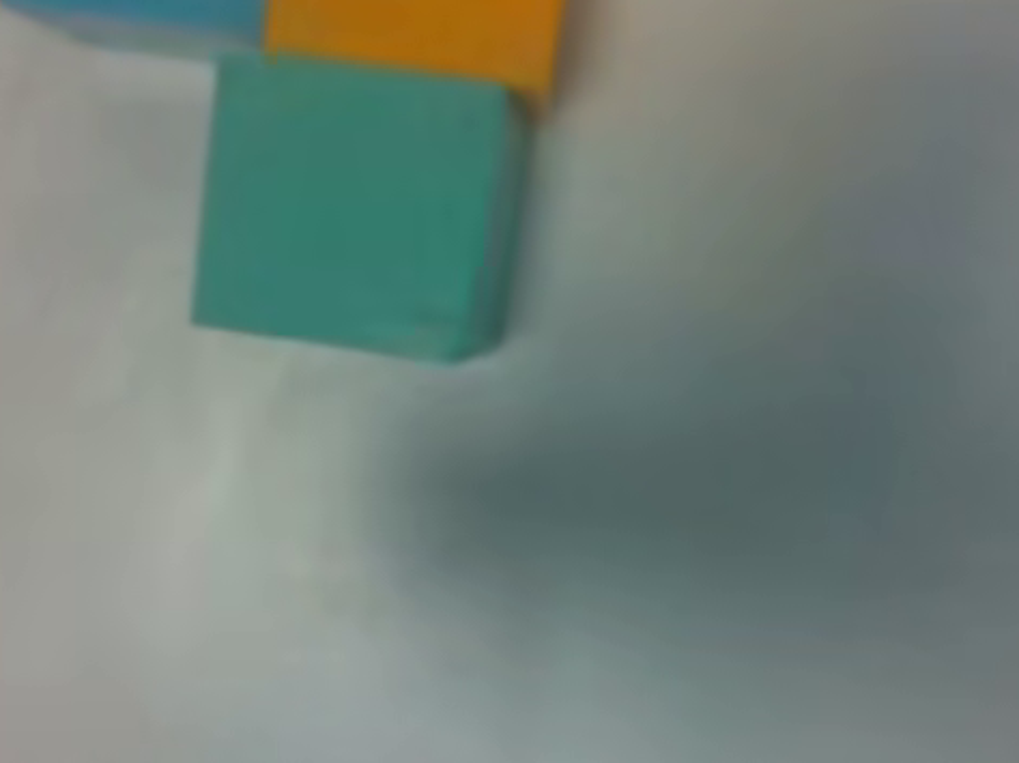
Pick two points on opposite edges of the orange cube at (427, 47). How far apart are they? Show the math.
Actual span ≈ 3.9 cm
Opposite edges: (265, 47), (557, 47)
Span in pixels = 557 - 265 = 292 px
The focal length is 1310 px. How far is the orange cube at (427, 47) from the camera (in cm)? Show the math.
Depth = focal length · actual span / span in pixels = 1310 · 3.9 / 292 = 17.5 cm
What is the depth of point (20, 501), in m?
0.22
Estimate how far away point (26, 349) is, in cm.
22.0
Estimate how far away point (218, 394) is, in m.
0.22
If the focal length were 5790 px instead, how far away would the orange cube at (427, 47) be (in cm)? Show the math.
Depth = focal length · actual span / span in pixels = 5790 · 3.9 / 292 = 77.3 cm
